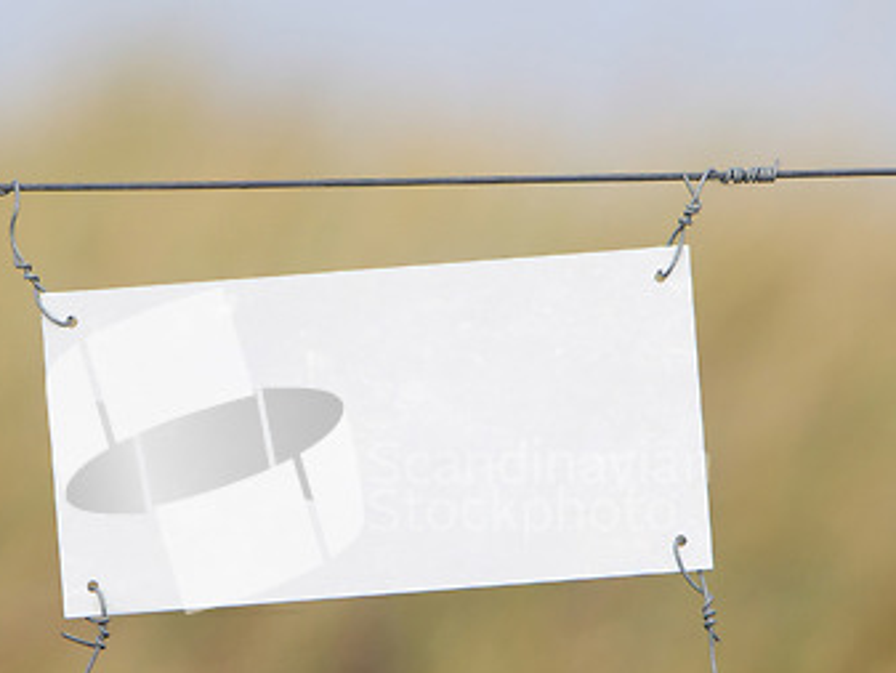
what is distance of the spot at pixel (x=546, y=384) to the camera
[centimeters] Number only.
71.0

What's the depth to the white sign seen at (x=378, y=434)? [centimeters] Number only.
71.0

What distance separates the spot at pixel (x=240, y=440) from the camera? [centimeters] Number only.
71.2

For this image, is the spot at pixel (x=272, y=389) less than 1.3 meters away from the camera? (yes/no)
yes

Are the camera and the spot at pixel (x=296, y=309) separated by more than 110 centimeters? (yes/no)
no

